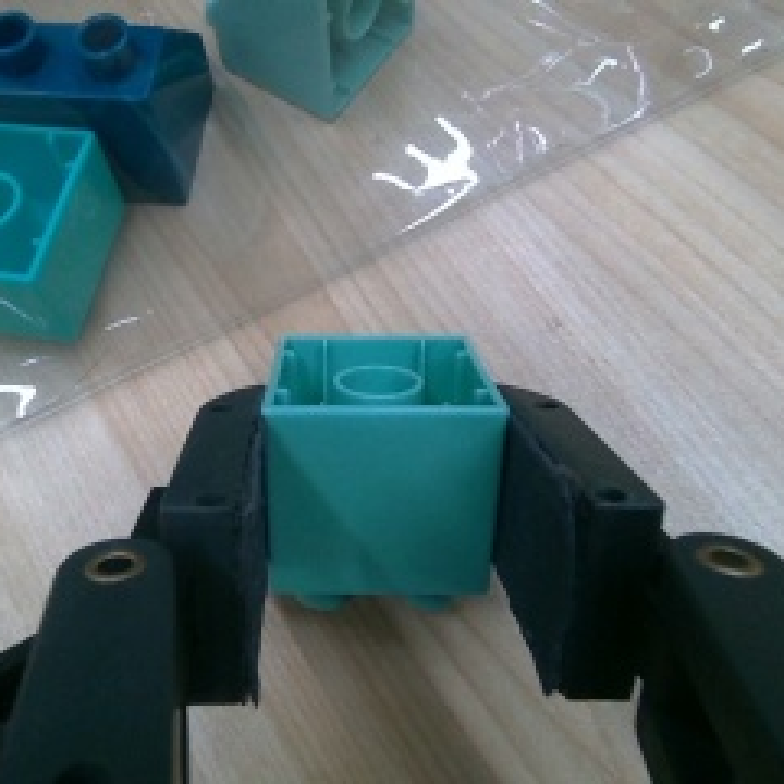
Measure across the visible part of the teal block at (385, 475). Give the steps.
Real size ≈ 3.4 cm
Edges: (385, 338), (385, 592)
Size in pixels = 592 − 338 = 254 px
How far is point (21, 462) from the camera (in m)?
0.124
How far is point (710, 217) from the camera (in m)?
0.133
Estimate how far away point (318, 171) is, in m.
0.142
